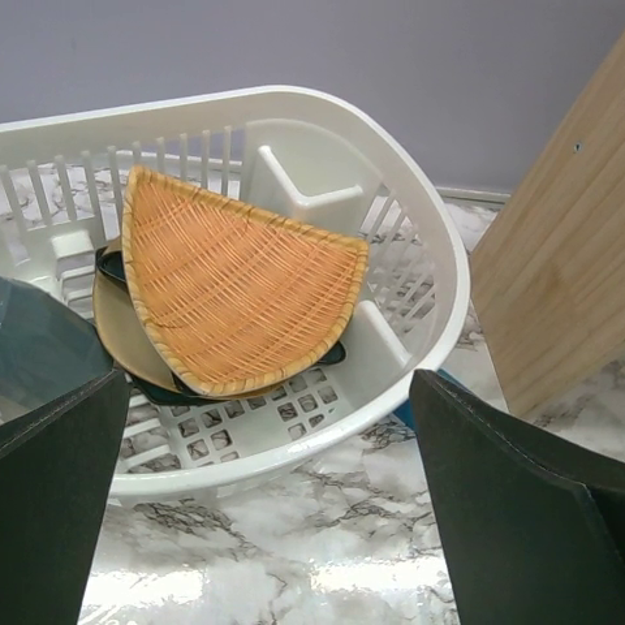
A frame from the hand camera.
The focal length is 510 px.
Query: To get the orange woven wedge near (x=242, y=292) over to the grey-blue cup, would it have to go right or left in the image?
Result: left
Query: Imagine someone sliding the white basket near (x=17, y=201) over to the orange woven wedge. Right or left, in the image?
Result: right
Query: For reaching the white basket near (x=17, y=201), does the grey-blue cup go up or down in the picture?
Result: up
